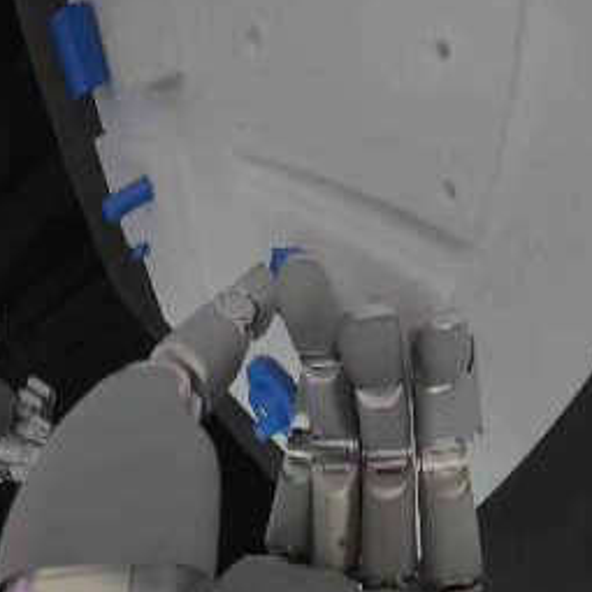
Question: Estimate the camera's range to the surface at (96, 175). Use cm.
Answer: Approx. 34.8 centimetres.

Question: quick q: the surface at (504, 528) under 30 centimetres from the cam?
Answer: Yes.

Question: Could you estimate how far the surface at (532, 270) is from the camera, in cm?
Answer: Approx. 8.5 centimetres.

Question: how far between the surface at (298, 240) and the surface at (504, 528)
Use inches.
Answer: Approx. 6.4 inches.

